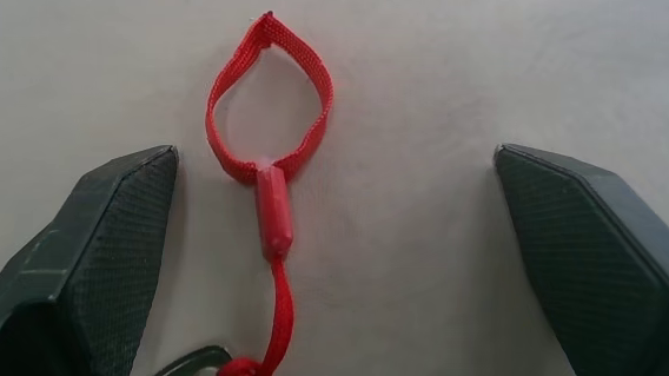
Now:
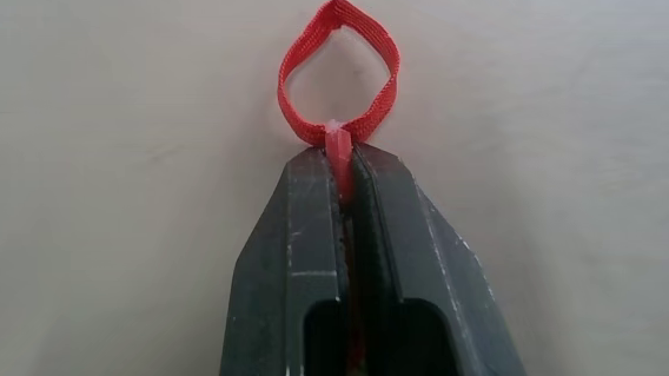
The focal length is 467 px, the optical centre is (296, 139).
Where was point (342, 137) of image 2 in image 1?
[274, 175]
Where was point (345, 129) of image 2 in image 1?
[278, 166]
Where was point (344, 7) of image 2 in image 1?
[274, 26]
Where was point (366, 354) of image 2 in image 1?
on the gripper
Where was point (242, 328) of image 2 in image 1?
on the gripper
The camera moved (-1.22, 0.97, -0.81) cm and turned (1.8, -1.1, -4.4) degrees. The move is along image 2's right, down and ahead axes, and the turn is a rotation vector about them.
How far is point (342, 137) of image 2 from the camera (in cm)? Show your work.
In image 1: (274, 175)
Lens distortion: small
Corrected for the turn = (274, 175) rotated by (-1.8, 1.1, 4.4) degrees = (280, 188)
Shift in x = 280 − 342 = -62 px
Pixels from centre = 280 − 296 = -16 px
Depth = (focal length × move right − pixels from centre × move ahead) / shift = (467 × (-1.22) − (-16) × (-0.81)) / (-62) = (-569.74 − 12.96) / (-62) = -582.7 / (-62) = 9.4 cm
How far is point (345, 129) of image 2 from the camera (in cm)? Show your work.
In image 1: (278, 166)
Lens distortion: small
Corrected for the turn = (278, 166) rotated by (-1.8, 1.1, 4.4) degrees = (284, 180)
Shift in x = 284 − 345 = -61 px
Pixels from centre = 284 − 296 = -12 px
Depth = (focal length × move right − pixels from centre × move ahead) / shift = (467 × (-1.22) − (-12) × (-0.81)) / (-61) = (-569.74 − 9.72) / (-61) = -579.46 / (-61) = 9.5 cm
